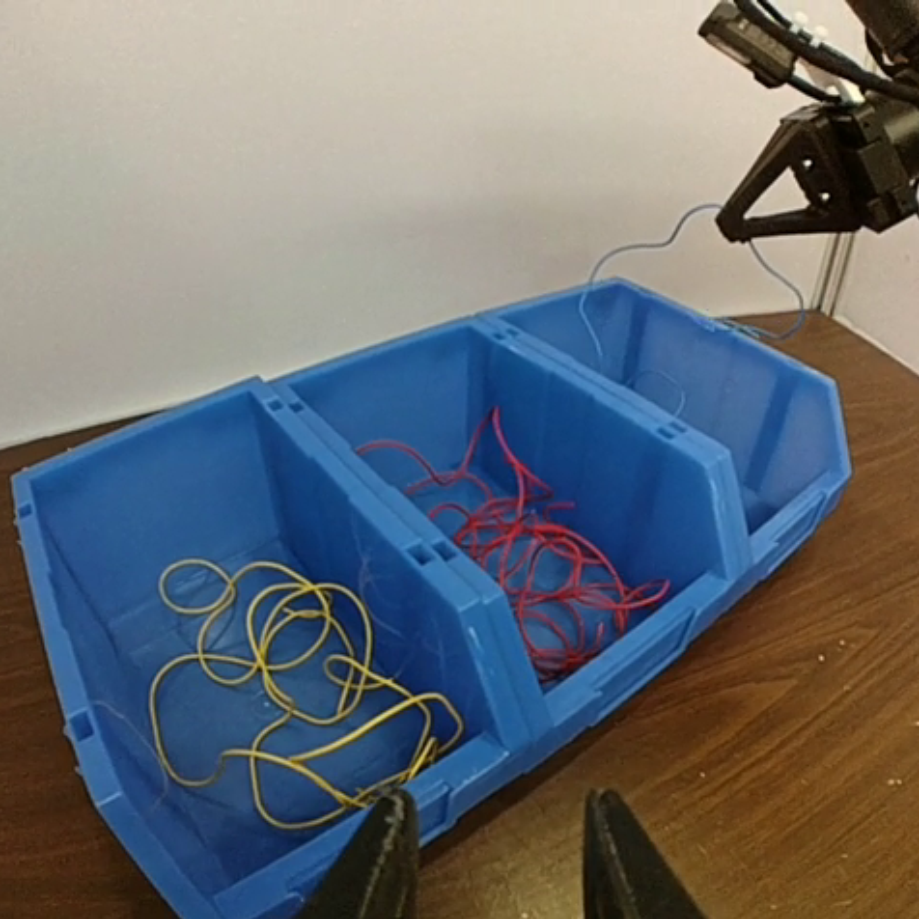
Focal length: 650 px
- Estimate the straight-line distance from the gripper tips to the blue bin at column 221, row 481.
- Roughly 31.1 cm
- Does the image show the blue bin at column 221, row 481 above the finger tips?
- Yes
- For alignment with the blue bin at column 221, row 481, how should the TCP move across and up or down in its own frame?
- 16.2 cm left / 5.9 cm down
